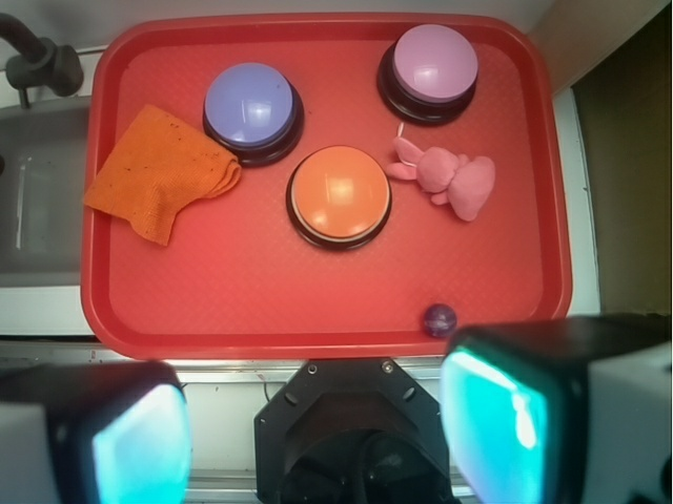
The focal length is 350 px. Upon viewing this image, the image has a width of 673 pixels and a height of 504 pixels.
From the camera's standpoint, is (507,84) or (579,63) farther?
(507,84)

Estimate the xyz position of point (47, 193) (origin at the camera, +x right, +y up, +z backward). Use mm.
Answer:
(-244, 57, -295)

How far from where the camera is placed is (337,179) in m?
0.26

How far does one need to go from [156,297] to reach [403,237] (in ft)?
0.71

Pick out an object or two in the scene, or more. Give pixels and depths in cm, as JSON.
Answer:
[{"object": "tray", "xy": [263, 303], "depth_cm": 29.1}, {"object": "orange button", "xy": [339, 193], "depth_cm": 26.3}]

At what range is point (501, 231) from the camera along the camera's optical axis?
0.30 m

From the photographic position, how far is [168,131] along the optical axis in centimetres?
29.0

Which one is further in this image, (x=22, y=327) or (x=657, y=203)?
(x=22, y=327)

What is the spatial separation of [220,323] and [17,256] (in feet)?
0.65

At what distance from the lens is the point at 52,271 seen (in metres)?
0.29

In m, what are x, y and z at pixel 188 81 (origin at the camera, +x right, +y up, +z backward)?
(-0.117, 0.158, -0.303)

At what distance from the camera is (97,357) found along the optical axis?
0.29 m

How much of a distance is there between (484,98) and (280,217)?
0.22 m

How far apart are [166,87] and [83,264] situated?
17.0 centimetres

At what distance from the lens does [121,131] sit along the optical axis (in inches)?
11.74

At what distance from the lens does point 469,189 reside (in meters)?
0.27

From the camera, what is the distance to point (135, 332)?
0.28 m

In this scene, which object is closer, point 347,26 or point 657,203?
point 657,203
